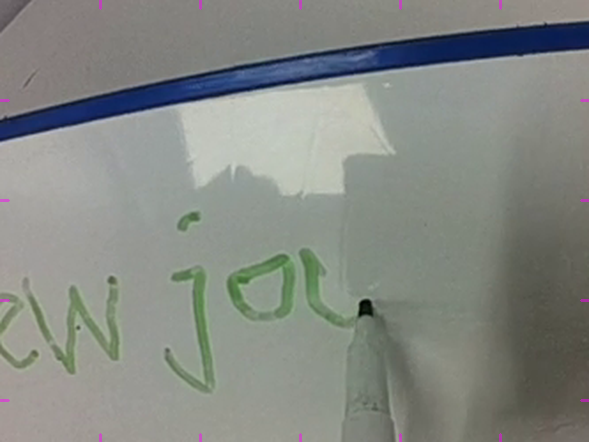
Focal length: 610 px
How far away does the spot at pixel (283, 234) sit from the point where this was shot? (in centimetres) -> Around 13.6cm
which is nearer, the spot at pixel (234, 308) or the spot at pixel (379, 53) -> The spot at pixel (379, 53)
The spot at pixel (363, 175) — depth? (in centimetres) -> Around 12.7cm
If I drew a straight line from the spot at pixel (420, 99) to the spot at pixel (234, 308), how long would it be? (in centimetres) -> Around 6.6cm
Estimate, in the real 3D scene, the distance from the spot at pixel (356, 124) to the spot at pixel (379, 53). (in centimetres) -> Around 1.5cm
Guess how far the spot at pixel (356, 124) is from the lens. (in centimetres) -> Around 12.4cm
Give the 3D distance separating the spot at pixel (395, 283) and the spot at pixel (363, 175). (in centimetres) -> Around 2.5cm
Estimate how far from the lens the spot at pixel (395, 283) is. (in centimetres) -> Around 13.3cm
